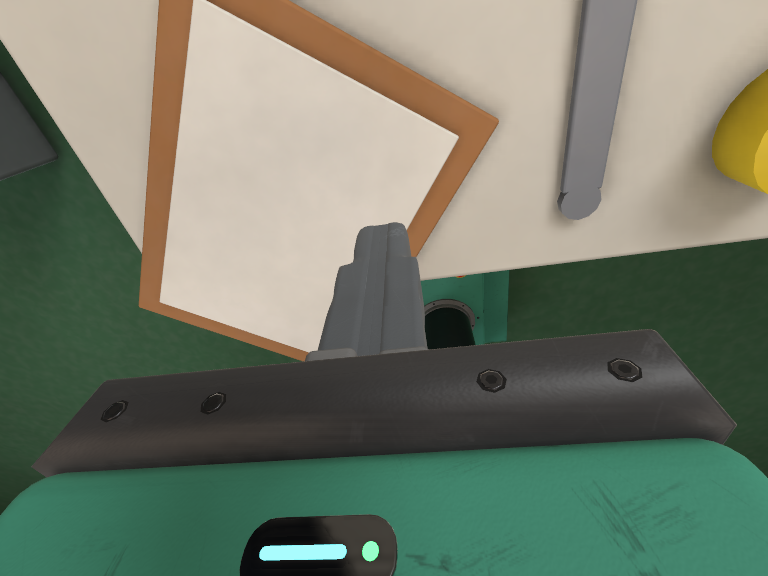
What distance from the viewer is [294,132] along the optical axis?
29.9 cm

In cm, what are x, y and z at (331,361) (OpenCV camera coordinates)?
(-1.0, 1.4, 6.9)

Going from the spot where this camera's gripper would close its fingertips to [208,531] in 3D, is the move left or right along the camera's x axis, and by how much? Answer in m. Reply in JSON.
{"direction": "left", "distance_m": 0.024}

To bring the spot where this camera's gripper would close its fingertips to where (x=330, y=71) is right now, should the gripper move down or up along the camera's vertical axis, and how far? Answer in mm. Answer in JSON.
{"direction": "up", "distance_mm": 149}

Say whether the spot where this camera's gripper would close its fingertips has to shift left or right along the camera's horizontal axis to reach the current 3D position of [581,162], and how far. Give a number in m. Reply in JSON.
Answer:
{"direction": "right", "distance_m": 0.173}

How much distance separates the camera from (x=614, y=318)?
1420mm

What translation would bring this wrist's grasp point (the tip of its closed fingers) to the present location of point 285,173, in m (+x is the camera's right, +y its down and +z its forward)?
(-0.090, -0.086, 0.168)

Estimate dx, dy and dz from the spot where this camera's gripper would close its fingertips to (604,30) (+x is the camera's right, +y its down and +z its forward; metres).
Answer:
(0.159, -0.167, 0.102)

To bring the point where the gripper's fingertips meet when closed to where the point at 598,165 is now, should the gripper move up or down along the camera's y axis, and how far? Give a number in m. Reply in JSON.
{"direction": "up", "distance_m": 0.089}

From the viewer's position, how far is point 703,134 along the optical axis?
300mm

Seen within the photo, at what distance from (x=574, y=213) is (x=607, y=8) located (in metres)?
0.155

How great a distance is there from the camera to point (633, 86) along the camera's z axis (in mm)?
281

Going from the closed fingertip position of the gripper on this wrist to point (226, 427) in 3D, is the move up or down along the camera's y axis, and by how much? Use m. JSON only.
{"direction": "down", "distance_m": 0.043}

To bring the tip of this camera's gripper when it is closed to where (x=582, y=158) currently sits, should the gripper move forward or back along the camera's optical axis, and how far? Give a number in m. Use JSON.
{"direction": "forward", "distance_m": 0.154}

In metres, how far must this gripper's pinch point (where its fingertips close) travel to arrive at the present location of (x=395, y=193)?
0.189

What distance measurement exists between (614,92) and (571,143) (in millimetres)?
44

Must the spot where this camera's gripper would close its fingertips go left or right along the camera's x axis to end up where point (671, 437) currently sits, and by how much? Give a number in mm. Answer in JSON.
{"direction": "right", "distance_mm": 39}

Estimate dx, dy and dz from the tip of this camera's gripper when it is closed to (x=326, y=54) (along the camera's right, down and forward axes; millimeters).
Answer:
(-45, -160, 117)

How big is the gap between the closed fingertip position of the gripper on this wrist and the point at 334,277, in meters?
0.240

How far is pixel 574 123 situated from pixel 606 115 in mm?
24
